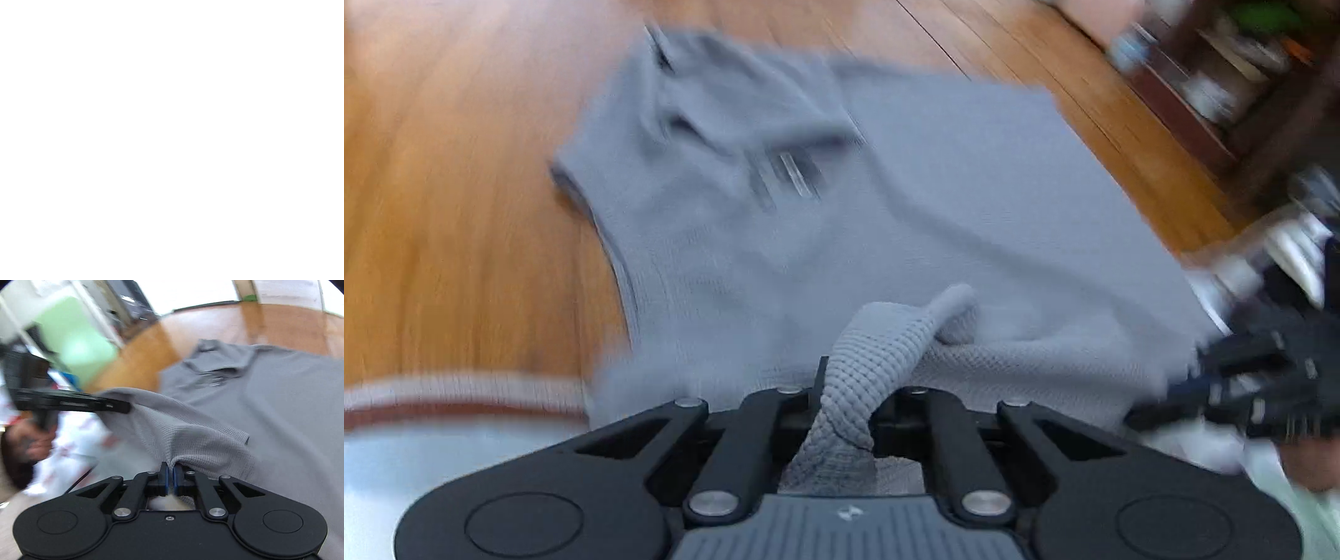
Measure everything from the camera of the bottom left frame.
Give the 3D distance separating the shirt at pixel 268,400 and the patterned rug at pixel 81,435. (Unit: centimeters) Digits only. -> 52.6
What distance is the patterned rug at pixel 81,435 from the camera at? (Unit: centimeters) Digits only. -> 47.9
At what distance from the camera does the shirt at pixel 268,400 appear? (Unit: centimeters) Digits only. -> 26.3
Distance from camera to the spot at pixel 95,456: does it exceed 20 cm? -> yes
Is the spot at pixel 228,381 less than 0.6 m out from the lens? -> yes
